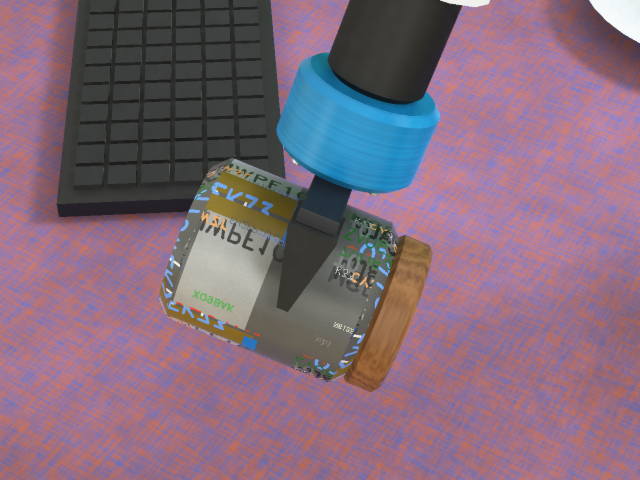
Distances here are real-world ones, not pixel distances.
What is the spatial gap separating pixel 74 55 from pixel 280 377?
286 millimetres

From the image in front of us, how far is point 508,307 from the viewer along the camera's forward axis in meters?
0.665

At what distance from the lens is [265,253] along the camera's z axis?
48.9 centimetres

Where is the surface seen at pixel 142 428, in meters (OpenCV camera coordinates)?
(-0.086, 0.092, 0.606)

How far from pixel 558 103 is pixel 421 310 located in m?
0.202

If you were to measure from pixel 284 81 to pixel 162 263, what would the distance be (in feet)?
0.578

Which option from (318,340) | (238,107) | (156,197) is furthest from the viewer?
(238,107)

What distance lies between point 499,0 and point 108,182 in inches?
12.80

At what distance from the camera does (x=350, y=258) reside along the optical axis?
49.2 centimetres

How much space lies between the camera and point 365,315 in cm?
49.1

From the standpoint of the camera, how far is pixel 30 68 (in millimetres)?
808

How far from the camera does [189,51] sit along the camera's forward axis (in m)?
0.795

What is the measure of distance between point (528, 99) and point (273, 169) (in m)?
0.182

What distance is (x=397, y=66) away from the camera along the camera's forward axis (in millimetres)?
460

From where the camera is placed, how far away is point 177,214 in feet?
2.339

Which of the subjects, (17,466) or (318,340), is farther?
(17,466)

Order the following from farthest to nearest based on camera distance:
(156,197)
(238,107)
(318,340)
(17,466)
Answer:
(238,107), (156,197), (17,466), (318,340)

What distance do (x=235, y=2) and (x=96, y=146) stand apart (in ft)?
0.548

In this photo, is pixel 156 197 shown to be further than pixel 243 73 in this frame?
No

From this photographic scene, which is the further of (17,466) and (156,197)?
(156,197)

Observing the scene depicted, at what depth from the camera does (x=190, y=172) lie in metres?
0.713

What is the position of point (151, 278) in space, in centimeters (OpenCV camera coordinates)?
(-9.2, 2.1, 67.7)

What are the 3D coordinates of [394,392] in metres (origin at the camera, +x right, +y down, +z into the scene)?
(0.037, 0.076, 0.623)
